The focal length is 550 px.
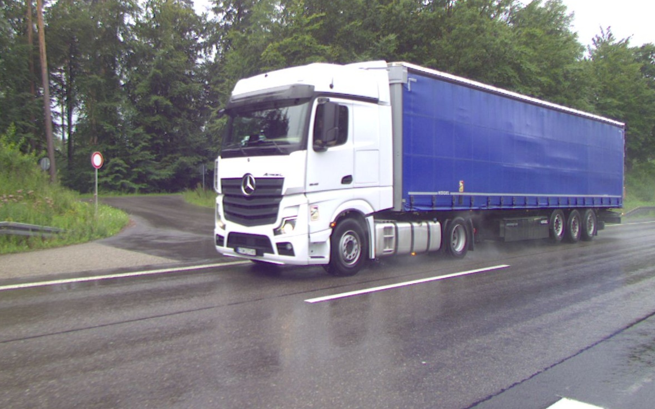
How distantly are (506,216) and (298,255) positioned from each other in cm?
725

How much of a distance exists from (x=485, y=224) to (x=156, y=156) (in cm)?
4867

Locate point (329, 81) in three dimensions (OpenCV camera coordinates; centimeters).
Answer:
(2, -207, 964)

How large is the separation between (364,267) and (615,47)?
54.9 meters

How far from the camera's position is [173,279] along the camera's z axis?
356 inches

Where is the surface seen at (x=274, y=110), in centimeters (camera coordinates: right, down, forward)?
(-113, -193, 1169)

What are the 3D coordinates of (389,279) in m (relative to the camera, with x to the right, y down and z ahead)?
(1.02, 1.22, 9.71)

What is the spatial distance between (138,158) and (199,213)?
3153 cm

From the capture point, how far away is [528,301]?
15.3 m

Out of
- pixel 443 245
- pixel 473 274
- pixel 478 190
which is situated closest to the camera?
pixel 473 274

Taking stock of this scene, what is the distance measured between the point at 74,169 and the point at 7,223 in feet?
144

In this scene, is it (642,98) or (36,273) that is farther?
(642,98)

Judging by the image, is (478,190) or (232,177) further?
(478,190)

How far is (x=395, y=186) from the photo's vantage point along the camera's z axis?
36.2 feet

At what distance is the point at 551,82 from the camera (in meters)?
43.8

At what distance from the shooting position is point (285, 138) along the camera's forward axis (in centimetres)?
974

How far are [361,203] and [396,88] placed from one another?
98.5 inches

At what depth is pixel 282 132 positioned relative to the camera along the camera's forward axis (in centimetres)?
1144

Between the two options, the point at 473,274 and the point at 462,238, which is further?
the point at 462,238

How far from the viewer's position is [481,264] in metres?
11.8

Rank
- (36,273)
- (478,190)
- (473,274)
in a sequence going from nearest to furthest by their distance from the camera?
(36,273), (473,274), (478,190)

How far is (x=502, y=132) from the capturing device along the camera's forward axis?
46.2 feet

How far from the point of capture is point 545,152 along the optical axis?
52.6 feet
